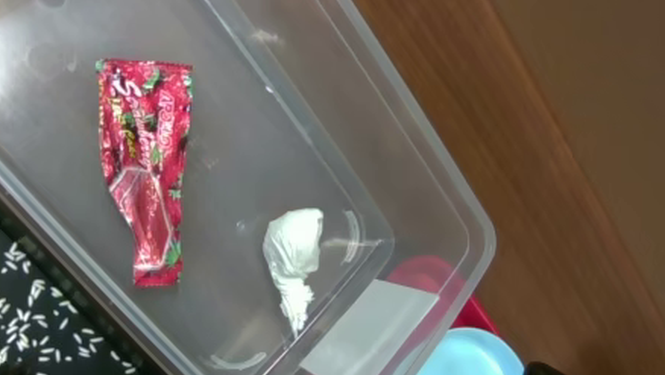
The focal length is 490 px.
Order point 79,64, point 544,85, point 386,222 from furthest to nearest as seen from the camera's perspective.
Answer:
point 544,85
point 386,222
point 79,64

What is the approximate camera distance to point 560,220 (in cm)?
52.4

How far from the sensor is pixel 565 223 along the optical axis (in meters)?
0.528

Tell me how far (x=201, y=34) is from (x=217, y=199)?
113 mm

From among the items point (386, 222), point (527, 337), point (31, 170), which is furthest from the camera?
point (527, 337)

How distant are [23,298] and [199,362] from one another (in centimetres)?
11.2

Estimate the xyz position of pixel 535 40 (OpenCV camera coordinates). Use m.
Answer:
(0.197, -0.144, 0.513)

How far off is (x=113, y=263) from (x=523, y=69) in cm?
42.2

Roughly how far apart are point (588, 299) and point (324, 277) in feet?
1.078

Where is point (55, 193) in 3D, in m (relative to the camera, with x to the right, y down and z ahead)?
(-0.162, 0.003, 0.272)

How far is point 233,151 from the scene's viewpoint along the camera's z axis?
33.6cm

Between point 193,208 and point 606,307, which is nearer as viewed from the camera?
point 193,208

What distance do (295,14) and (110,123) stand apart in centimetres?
12.9

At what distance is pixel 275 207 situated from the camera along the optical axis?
1.143 feet

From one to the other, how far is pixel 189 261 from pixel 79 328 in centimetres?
7.6

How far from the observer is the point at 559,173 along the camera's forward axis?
52.8 centimetres

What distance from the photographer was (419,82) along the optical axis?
0.438 metres

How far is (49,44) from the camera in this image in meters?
0.279

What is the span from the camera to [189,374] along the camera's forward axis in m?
0.206

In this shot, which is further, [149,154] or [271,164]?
[271,164]

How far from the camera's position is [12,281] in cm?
25.3

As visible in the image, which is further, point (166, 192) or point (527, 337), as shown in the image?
point (527, 337)

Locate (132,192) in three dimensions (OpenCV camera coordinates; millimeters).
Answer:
(-118, 3, 280)
